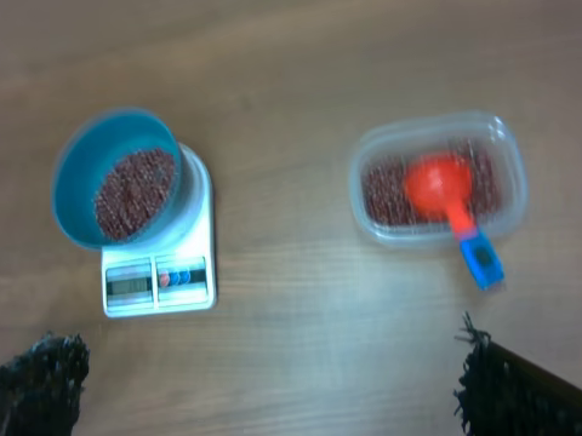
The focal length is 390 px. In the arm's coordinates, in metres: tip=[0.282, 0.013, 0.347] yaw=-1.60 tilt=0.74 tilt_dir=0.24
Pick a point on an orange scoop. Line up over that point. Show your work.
Orange scoop: pixel (437, 183)
Spot straight below the gripper: (358, 336)
Offset right in the image ~ 0.089 m
Offset up in the image ~ 0.148 m
Image right, in the arm's axes = (cos(yaw), sin(yaw)) = (cos(-1.60), sin(-1.60)) = (-0.029, -1.000)
Image up, in the arm's axes = (-sin(yaw), cos(yaw)) = (1.000, -0.029)
Move = offset right * image right + offset up * image up = 0.089 * (-0.029, -1.000) + 0.148 * (1.000, -0.029) = (0.145, -0.093) m
Target = tip + move = (0.282, 0.013) + (0.145, -0.093) = (0.427, -0.080) m
Distance to move = sqrt(0.145**2 + (-0.093)**2) = 0.172 m
Lined up already (within 0.02 m)? 0.172 >= 0.02, so no
